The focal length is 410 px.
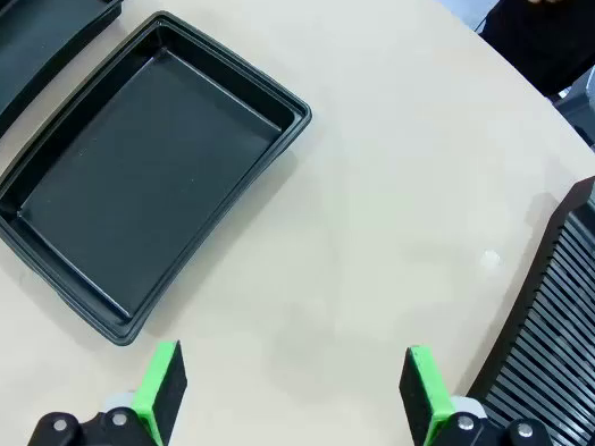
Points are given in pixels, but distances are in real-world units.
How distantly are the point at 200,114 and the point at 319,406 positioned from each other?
218 mm

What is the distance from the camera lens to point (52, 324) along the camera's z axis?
23.0 cm

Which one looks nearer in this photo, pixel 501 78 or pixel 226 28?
pixel 226 28

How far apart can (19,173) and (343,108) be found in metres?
0.235

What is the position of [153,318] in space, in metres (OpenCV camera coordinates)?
(-0.092, 0.061, 0.244)

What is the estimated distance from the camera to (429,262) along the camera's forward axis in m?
0.287

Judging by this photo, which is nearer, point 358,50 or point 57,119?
point 57,119

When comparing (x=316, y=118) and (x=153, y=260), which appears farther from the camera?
(x=316, y=118)

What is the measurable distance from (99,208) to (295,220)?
0.134 meters

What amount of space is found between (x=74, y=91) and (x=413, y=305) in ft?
0.910

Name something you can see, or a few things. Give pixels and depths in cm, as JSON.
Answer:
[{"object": "long black ribbed rack", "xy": [571, 333], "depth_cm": 27.4}]

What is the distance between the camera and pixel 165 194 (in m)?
0.259

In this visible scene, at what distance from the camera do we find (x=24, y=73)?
25.7 cm

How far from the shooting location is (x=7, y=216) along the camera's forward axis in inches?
8.72

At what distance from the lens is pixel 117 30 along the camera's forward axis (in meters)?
0.279

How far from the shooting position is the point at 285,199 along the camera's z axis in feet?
0.905

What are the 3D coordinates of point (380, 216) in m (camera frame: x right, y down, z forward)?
(0.060, -0.005, 0.286)

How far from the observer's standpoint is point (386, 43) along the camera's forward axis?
31.9 cm
